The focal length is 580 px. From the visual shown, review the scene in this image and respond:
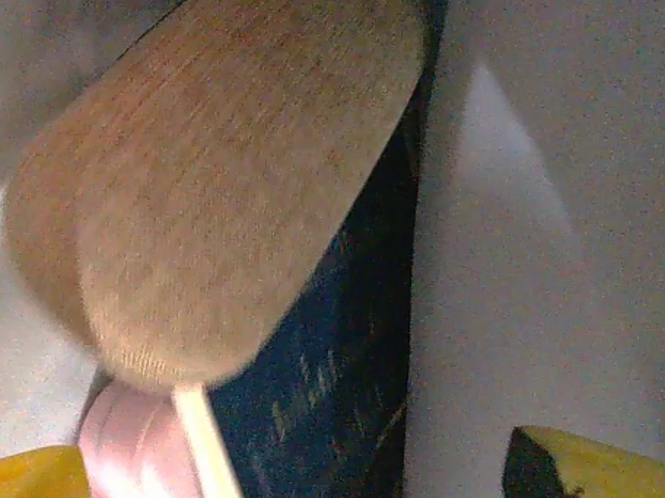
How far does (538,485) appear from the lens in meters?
0.083

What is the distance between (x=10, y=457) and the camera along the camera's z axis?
8.1 cm

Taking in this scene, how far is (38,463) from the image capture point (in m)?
0.078

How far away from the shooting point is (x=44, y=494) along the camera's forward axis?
77 millimetres

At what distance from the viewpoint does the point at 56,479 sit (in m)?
0.081

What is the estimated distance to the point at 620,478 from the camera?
7.5cm
